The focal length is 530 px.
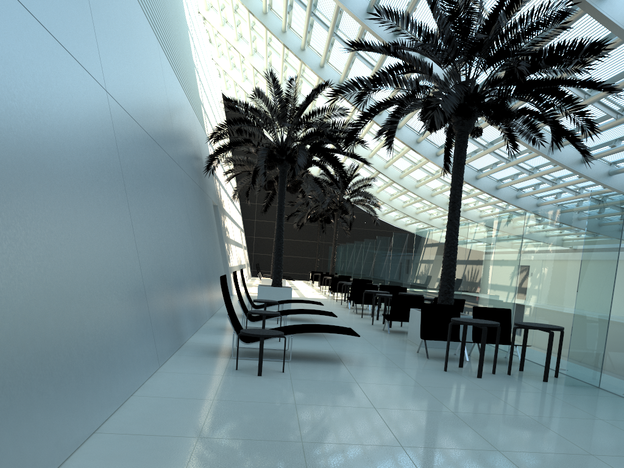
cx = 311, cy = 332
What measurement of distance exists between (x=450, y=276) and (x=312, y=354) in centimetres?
363

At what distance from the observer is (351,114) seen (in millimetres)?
23121

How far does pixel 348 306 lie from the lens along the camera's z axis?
1871 centimetres

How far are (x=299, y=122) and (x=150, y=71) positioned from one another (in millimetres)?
6684

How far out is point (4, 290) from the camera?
3.10 m

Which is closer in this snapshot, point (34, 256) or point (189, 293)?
point (34, 256)

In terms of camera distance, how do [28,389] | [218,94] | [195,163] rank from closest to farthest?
[28,389] → [195,163] → [218,94]

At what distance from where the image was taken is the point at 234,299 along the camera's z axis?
17.9m

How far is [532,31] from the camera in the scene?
843cm

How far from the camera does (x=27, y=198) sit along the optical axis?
3.59 meters

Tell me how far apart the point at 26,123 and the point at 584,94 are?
13.1 meters

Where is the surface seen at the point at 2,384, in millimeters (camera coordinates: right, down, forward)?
(-1699, 285, 2919)

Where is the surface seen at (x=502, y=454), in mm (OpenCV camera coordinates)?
(1560, 995, 4353)

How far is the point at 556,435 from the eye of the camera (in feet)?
16.3

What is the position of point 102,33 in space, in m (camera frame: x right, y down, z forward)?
(-2.50, -3.57, 6.33)

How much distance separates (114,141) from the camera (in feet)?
20.1

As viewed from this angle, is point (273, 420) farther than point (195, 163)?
No

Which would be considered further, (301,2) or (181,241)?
(301,2)

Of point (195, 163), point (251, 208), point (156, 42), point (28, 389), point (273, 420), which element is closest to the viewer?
point (28, 389)

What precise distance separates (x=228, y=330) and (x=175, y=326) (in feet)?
7.81

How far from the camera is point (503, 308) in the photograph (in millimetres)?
9417

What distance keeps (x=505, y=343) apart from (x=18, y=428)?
8094 millimetres

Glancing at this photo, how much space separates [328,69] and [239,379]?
714 inches
